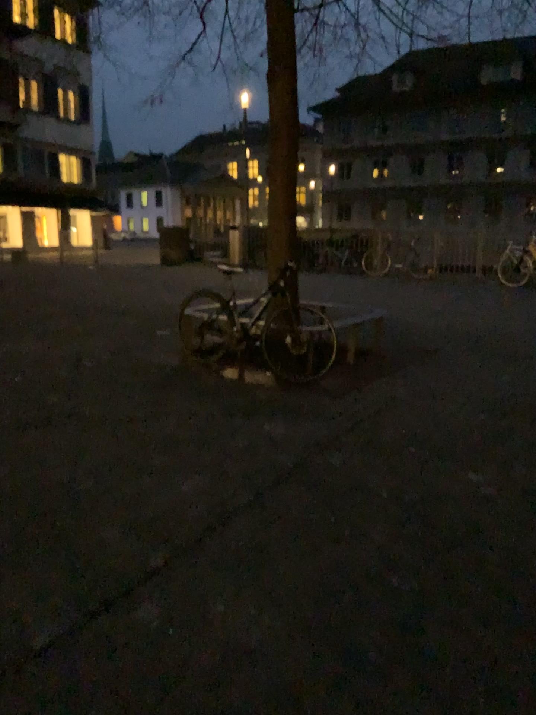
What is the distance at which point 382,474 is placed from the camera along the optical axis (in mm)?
3248

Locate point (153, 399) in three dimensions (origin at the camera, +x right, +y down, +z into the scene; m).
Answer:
(-0.85, 0.37, 4.44)

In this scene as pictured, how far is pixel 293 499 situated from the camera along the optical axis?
9.55 ft

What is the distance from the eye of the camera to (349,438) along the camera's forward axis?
3801 mm

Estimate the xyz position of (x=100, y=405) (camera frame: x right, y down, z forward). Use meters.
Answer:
(-1.19, 0.40, 4.27)

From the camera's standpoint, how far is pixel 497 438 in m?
3.87

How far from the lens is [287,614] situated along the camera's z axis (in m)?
2.03

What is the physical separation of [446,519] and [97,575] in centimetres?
156

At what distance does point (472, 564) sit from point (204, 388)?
280 cm

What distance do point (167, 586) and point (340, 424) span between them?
82.8 inches

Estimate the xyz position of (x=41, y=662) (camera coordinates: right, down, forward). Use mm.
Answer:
(-674, 935, 1784)

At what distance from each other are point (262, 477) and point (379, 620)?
48.6 inches

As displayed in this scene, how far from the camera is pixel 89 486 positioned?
298 centimetres

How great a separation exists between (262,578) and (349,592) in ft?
1.07

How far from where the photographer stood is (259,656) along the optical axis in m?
1.83

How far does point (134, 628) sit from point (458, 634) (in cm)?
106

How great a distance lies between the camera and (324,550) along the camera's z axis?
245 centimetres

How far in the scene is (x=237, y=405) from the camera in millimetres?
4391
